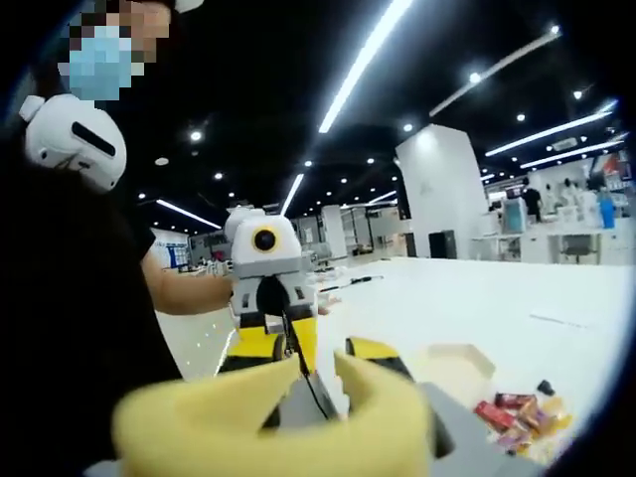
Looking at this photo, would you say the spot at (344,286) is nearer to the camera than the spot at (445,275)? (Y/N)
N
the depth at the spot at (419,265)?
1.37 m or so.
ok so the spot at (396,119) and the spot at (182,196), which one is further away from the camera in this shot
The spot at (182,196) lies farther out.
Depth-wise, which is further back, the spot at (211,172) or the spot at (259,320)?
The spot at (211,172).
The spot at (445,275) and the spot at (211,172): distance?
It comes to 3.94 m.
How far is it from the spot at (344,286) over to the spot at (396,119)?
Looks like 2.85 m.
